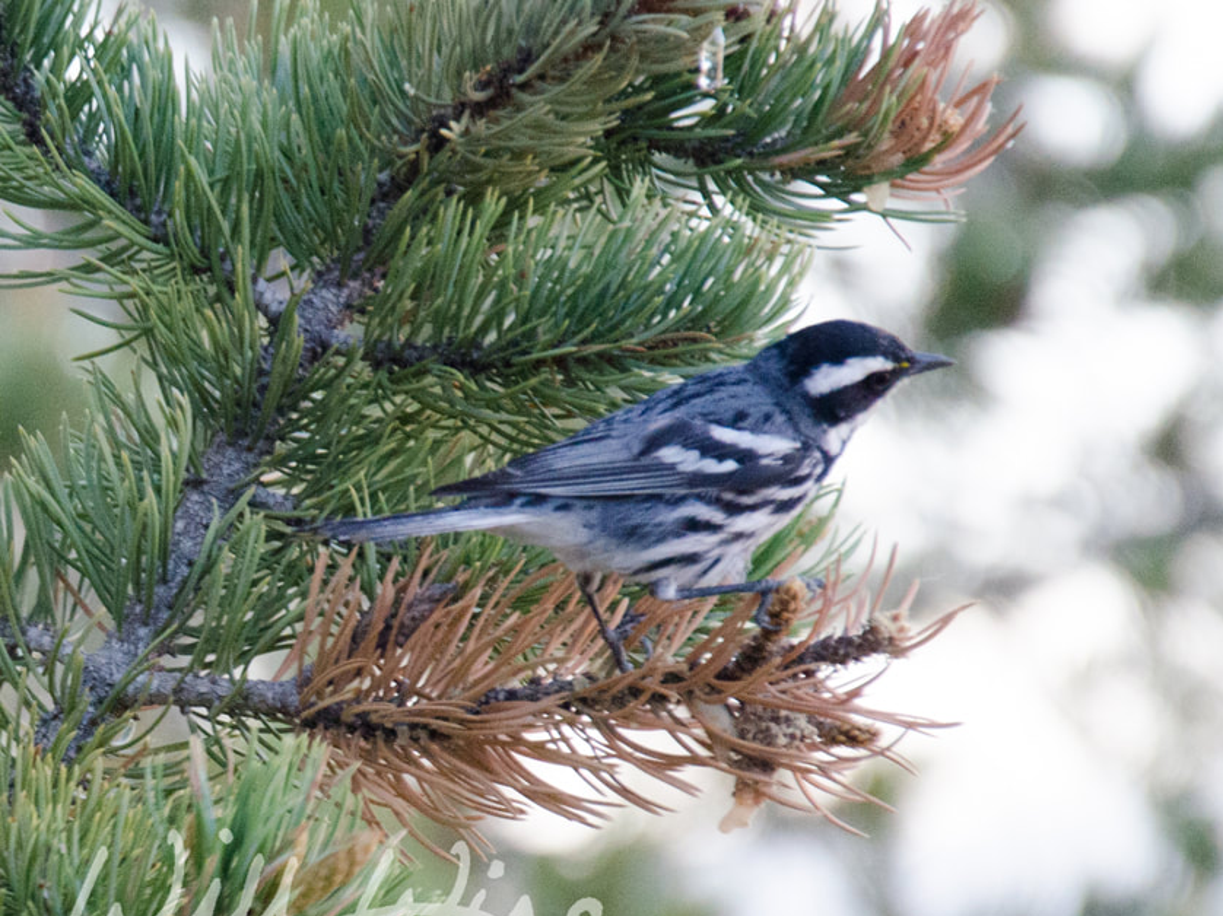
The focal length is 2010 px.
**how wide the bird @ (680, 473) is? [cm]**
4.7 cm

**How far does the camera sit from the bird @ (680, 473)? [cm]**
37.6 cm

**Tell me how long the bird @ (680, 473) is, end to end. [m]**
0.120 m

